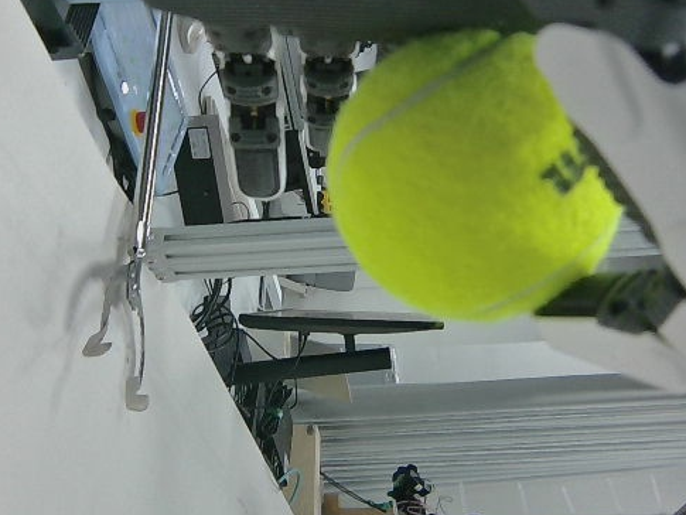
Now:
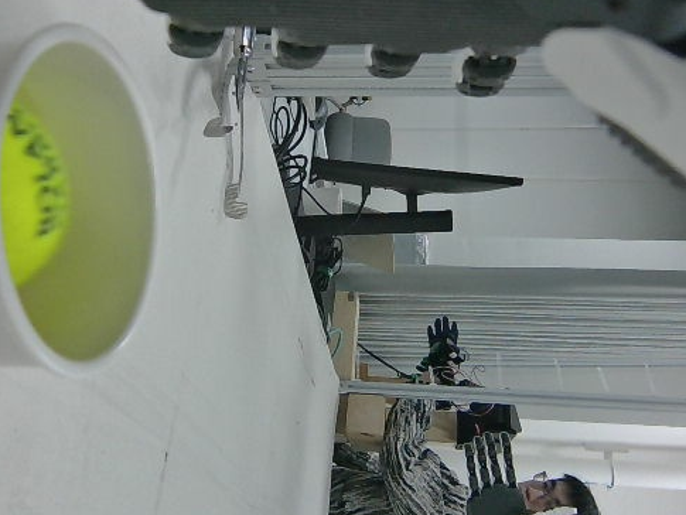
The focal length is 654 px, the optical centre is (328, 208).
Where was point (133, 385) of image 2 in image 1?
out of view
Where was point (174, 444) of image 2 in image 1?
out of view
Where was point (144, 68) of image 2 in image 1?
[16, 306]
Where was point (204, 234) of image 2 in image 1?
[99, 437]
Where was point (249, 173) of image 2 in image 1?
[159, 354]
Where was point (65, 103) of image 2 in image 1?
out of view
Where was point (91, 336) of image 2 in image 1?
out of view
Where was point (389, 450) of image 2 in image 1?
out of view
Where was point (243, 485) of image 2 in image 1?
out of view
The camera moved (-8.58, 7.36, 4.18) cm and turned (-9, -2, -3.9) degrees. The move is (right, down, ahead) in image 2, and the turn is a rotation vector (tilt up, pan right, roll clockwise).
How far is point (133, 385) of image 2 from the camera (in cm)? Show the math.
Same point in image 1: out of view, so can't triangulate
Depth by eye ≈ 43.2 cm
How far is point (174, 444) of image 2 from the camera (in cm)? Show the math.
Same point in image 1: out of view, so can't triangulate
Depth by eye ≈ 51.4 cm
